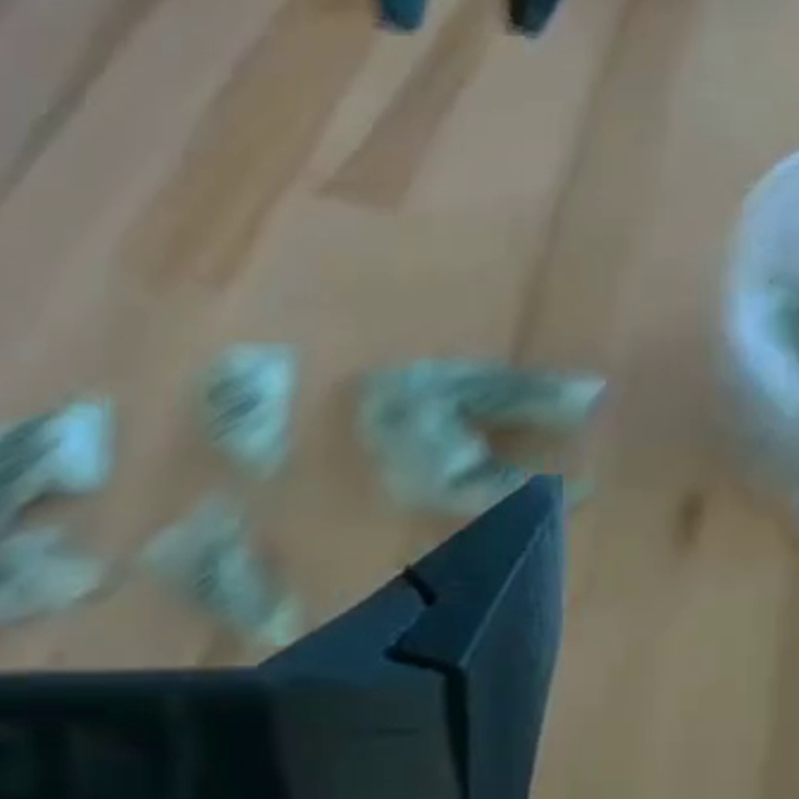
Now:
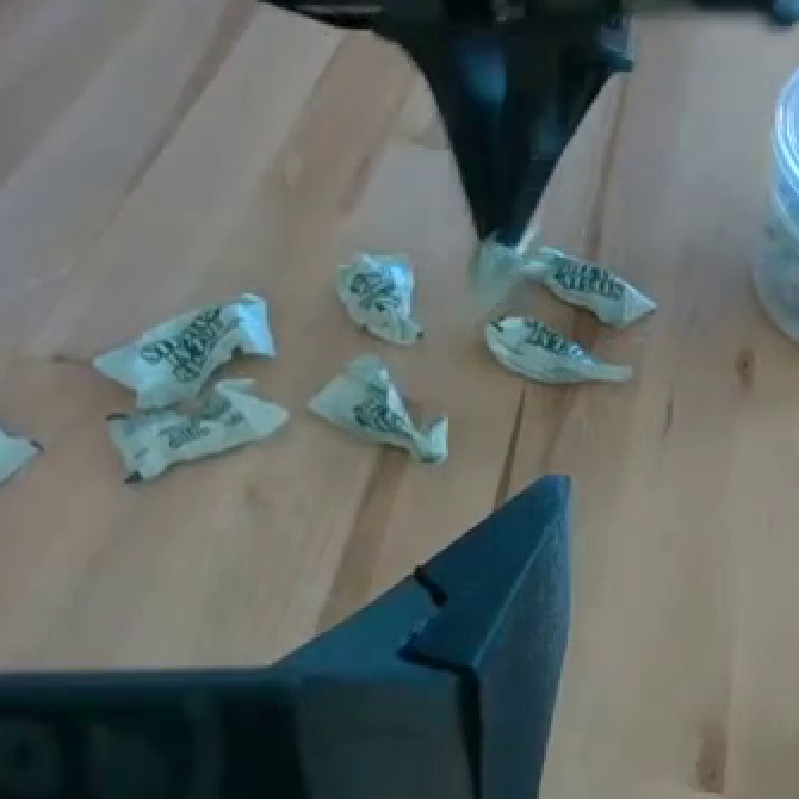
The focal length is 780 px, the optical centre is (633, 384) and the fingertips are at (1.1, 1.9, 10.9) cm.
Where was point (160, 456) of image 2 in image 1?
out of view
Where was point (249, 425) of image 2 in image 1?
[48, 590]
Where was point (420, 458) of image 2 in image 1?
[261, 640]
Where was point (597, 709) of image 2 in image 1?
out of view
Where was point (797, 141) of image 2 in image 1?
[767, 262]
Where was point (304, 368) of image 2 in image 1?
[130, 512]
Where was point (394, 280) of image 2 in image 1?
[264, 389]
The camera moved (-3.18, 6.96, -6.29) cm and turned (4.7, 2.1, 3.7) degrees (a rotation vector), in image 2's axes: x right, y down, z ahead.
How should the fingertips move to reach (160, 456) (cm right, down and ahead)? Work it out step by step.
Match in image 1: out of view, so can't triangulate
Estimated depth ≈ 25.0 cm
Right of the camera = (x - centre x) · depth / focal length = (160 - 633) · 25.0 / 780 = -15.2 cm
Down from the camera = (y - centre y) · depth / focal length = (456 - 384) · 25.0 / 780 = 2.3 cm
From the fingertips = (right, down, depth) - fingertips = (-15.2, 2.3, 25.0) - (1.1, 1.9, 10.9) = (-16.3, 0.4, 14.1) cm
Between the fingers? no
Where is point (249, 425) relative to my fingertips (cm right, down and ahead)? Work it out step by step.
Match in image 1: (48, 590)
Lens distortion: small
With the camera's turn undone = (48, 590) rotated by (-4.7, -2.1, -3.7) degrees = (2, 708)
Shift in y = 708 - 425 = 283 px
Pixels from centre = 708 - 384 = 324 px
Depth = (focal length · move down - pixels from centre · move ahead) / shift = (780 · 6.96 - 324 · (-6.29)) / 283 = (5428.8 - (-2037.96)) / 283 = 7466.76 / 283 = 26.4 cm
Right of the camera = (x - centre x) · depth / focal length = (249 - 633) · 26.4 / 780 = -13.0 cm
Down from the camera = (y - centre y) · depth / focal length = (425 - 384) · 26.4 / 780 = 1.4 cm
From the fingertips = (right, down, depth) - fingertips = (-13.0, 1.4, 26.4) - (1.1, 1.9, 10.9) = (-14.1, -0.5, 15.5) cm
Between the fingers? no
